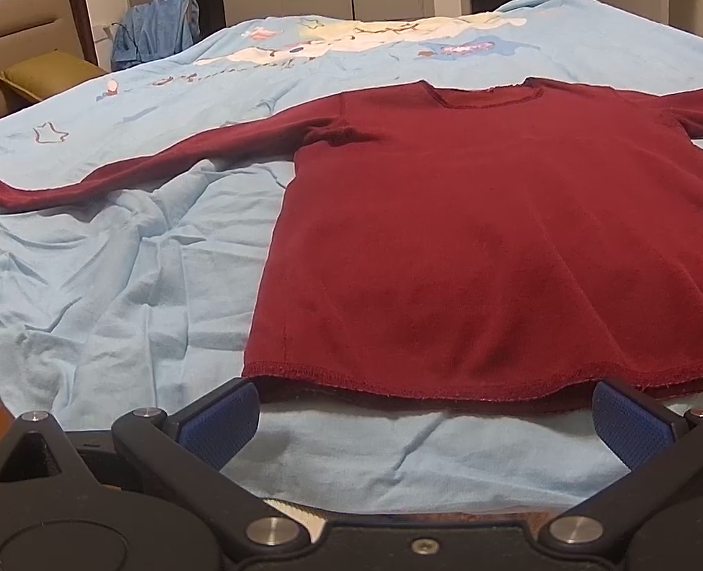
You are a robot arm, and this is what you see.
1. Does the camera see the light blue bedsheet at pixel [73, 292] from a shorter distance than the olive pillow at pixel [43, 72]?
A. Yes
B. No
A
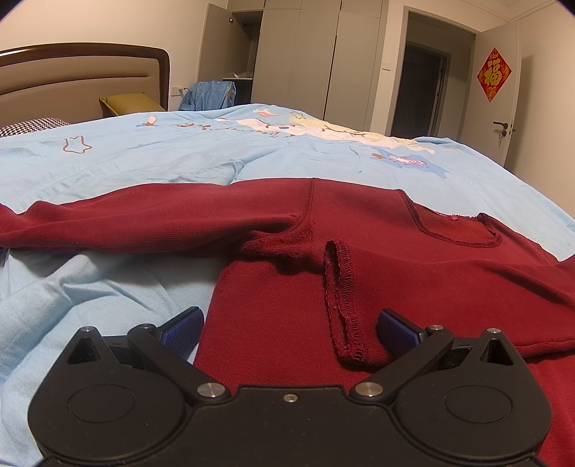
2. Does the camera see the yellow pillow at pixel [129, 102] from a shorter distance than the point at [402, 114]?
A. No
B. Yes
B
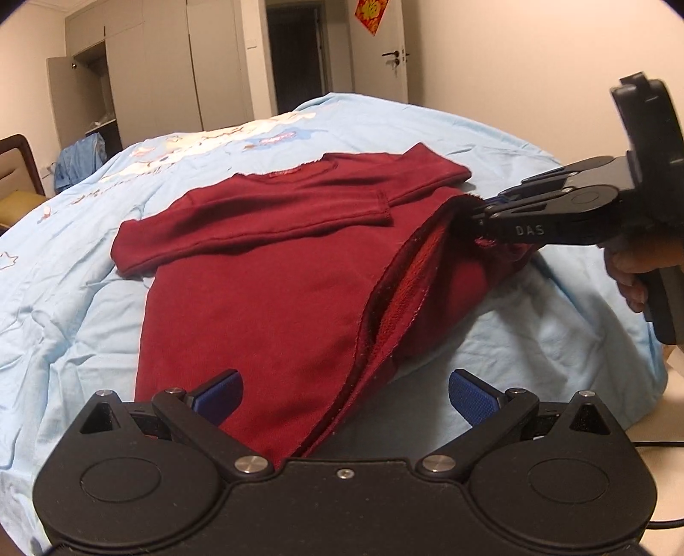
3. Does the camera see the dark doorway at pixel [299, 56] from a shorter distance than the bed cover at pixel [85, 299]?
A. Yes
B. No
B
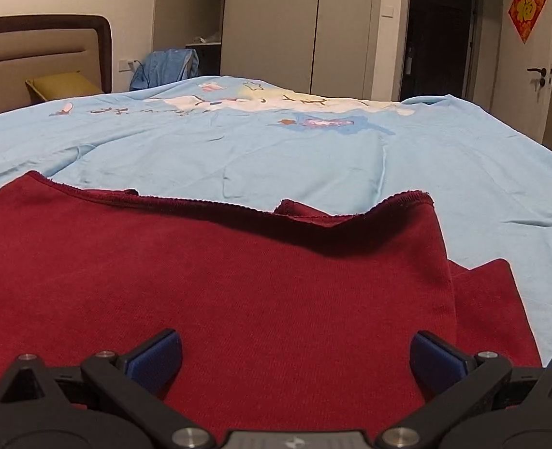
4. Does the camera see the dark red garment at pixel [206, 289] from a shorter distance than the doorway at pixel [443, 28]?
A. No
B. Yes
B
